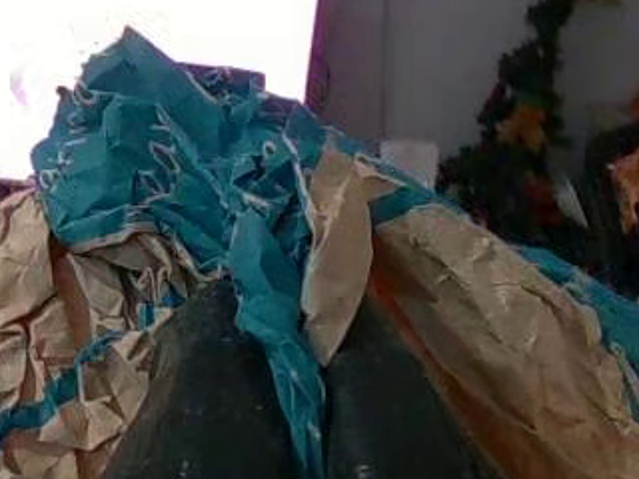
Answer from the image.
> depth from camera for the spot at column 232, row 418
6 cm
> If I'm looking through this camera, how far away is the spot at column 70, row 218?
12 cm
> Estimate the real-world distance between the spot at column 70, row 218 and the spot at column 502, row 282.
6 cm
> how far the spot at column 34, row 226 from the crumpled brown-and-teal paper located at column 202, row 208
3 cm
> depth from camera for the spot at column 236, row 270
8 cm
> what depth is the crumpled brown-and-teal paper located at column 202, row 208 at
11 cm
> Depth of the spot at column 34, row 226 from the viewer?
12 cm
